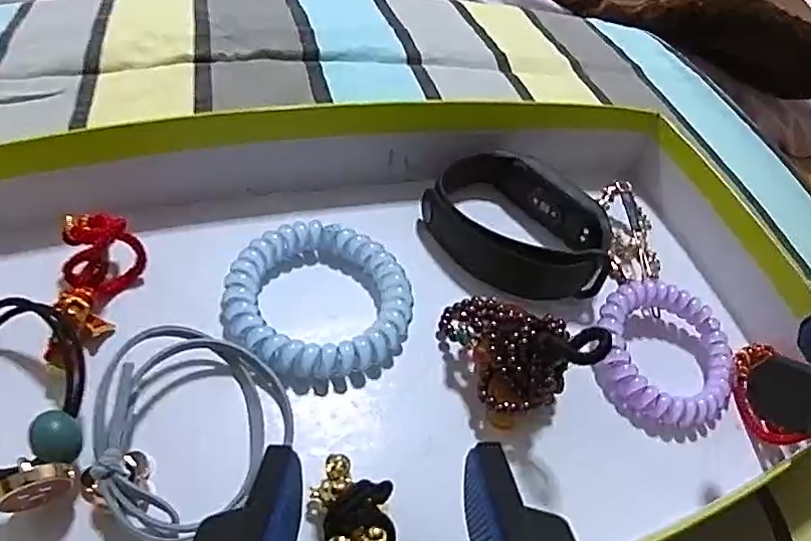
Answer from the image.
Operator: To centre the black wristband at pixel (531, 271) in a zoomed-in view, which direction should the image itself be dragged, left or right?
Robot: left
Operator: If the camera pans right, does the black wristband at pixel (531, 271) leave the frame earlier or later than whatever is at the centre right now?
Robot: later
